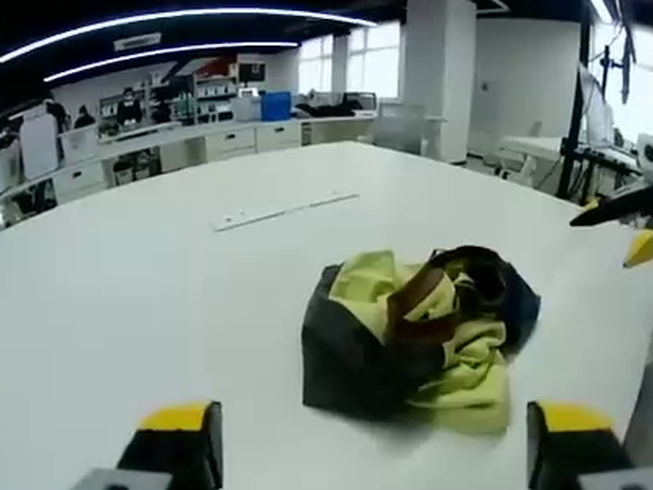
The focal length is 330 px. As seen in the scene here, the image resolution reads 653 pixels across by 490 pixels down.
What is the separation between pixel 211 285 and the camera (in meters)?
0.38

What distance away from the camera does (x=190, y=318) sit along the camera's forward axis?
12.54 inches

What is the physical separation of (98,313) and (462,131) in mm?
4820

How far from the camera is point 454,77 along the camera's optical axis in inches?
150.84

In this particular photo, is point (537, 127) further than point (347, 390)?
Yes

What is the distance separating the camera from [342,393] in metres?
0.22

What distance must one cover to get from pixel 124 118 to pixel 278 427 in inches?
231.89

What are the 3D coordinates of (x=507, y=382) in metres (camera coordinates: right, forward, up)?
(0.129, 0.197, -0.099)

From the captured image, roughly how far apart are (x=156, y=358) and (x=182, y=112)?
5.99m

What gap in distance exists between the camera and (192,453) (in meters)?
0.07

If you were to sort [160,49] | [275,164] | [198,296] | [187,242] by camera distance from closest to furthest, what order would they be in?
[198,296], [187,242], [275,164], [160,49]

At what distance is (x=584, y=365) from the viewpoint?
0.22m

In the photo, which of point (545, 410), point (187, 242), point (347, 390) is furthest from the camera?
point (187, 242)

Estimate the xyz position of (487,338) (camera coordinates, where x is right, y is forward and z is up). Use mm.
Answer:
(124, 227, -72)

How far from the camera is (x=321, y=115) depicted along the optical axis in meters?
2.81

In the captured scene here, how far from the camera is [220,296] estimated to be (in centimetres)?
35.3

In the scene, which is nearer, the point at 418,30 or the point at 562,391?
the point at 562,391

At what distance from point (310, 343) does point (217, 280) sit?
18.6cm

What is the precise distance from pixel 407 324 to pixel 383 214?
0.37 metres

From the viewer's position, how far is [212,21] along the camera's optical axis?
4.75 m

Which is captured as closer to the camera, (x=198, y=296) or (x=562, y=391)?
(x=562, y=391)

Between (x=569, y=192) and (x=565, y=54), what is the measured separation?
427.7 cm

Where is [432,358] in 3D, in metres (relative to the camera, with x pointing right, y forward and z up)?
(0.066, 0.193, -0.072)
